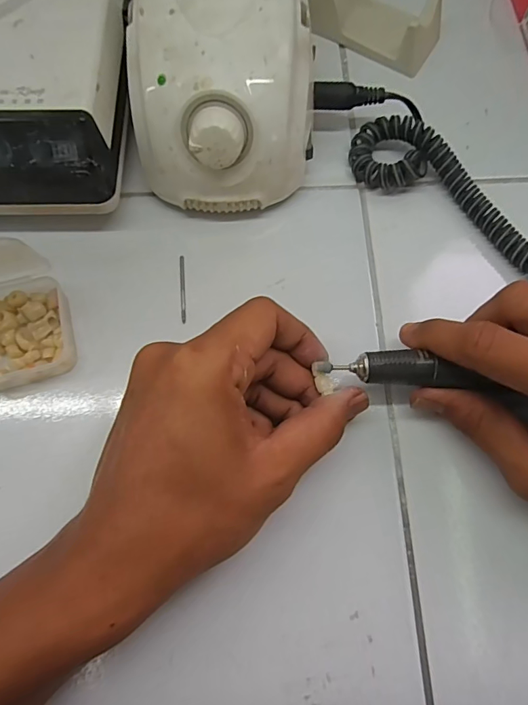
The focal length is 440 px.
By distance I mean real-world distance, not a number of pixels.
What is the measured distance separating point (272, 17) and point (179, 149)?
82 mm

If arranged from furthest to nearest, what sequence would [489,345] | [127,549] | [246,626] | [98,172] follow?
[98,172] → [246,626] → [489,345] → [127,549]

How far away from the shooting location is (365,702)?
0.205 metres

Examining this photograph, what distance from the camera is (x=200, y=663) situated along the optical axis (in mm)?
212

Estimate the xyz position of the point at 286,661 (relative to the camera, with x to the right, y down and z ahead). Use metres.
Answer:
(0.011, 0.146, 0.211)

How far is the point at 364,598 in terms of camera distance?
8.63 inches

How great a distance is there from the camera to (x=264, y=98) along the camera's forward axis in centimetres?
22.9

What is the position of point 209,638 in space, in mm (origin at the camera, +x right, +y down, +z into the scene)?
(-26, 136, 213)

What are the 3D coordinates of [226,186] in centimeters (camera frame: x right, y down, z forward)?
(-2.1, -9.7, 25.6)

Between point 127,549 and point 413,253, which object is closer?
point 127,549

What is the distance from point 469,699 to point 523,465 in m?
0.112

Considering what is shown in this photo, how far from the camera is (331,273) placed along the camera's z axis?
27.2 cm

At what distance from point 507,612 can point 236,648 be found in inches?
5.21

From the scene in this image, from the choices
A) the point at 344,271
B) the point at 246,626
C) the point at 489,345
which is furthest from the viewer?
the point at 344,271

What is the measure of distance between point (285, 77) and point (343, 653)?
0.291m

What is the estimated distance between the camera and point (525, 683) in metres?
0.208

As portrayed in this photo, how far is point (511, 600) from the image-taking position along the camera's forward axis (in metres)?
0.215

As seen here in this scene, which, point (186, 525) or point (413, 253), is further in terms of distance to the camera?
point (413, 253)

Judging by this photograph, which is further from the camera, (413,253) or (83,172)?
(413,253)

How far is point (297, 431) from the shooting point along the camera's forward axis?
7.86 inches

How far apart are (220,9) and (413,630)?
32.4cm

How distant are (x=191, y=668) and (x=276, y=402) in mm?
132

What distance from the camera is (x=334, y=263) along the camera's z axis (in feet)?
0.900
